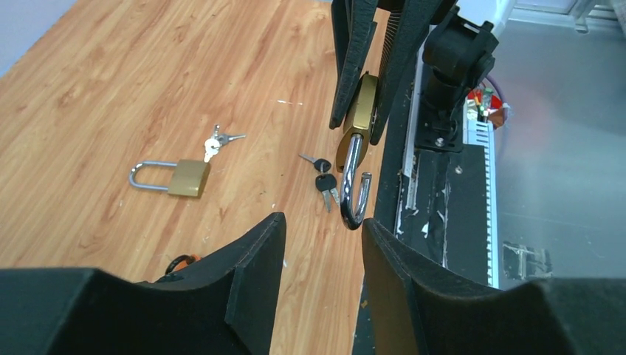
1. Side offset from my fingertips to the small padlock near (192, 170)?
a: right by 0.184 meters
b: left by 0.184 meters
b
2. Along the approach axis, how far is the key near (322, 166) ahead of the jaws?
a: 0.231 meters
b: 1.095 meters
c: 0.106 meters
d: 0.503 meters
a
3. How far is it, along the gripper's heading, from the fingertips to the small padlock near (192, 170)?
a: 0.443 meters
b: 0.218 meters
b
